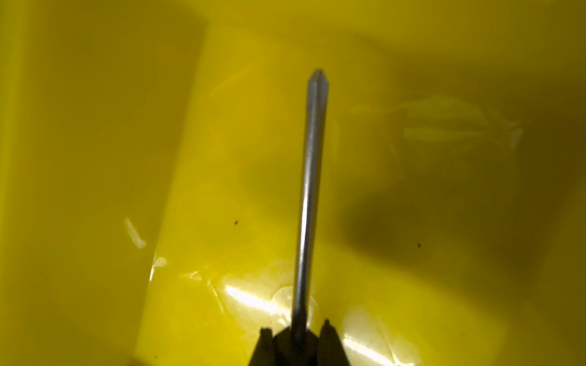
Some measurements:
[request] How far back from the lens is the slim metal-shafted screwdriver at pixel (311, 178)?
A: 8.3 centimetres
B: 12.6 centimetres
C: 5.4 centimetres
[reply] A
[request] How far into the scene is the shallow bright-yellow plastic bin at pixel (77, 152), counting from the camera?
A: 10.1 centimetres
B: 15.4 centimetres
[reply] A
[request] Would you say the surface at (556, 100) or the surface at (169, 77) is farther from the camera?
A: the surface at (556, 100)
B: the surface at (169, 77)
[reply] B
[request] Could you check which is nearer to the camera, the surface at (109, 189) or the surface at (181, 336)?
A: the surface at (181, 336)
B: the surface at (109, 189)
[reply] B
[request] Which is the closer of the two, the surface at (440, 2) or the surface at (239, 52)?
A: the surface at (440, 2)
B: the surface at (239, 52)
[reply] A
